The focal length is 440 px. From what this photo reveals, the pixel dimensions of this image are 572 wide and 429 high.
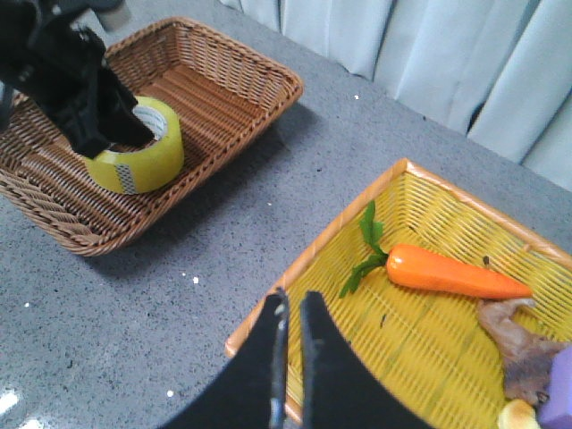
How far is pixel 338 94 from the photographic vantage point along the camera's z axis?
2.113ft

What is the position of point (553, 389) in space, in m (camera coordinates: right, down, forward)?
(0.220, 0.153, 0.367)

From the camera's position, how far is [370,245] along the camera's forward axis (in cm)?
43.4

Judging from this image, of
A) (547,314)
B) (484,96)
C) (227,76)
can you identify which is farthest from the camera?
(227,76)

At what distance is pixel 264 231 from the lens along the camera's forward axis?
48.8 cm

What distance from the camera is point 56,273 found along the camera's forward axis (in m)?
0.439

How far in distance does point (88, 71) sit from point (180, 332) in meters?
0.240

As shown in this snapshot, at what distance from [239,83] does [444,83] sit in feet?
0.879

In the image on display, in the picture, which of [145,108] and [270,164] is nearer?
[145,108]

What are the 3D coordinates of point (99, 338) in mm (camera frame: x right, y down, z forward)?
(-174, 122, 404)

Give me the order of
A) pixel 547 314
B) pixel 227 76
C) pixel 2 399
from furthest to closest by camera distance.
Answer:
1. pixel 227 76
2. pixel 547 314
3. pixel 2 399

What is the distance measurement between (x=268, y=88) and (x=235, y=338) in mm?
347

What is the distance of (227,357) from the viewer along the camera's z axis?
1.317ft

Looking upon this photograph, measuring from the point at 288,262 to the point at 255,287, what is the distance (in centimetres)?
4.6

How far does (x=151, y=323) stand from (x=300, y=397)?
1.167ft

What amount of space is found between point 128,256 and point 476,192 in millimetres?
417

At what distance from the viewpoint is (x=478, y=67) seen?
519mm

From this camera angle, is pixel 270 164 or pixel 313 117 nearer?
pixel 270 164

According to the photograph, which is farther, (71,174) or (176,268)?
(71,174)

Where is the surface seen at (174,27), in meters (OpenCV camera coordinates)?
(-0.159, -0.247, 0.613)

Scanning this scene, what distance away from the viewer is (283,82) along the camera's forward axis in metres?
0.555

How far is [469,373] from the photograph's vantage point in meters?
0.401

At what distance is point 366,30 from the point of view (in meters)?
0.607
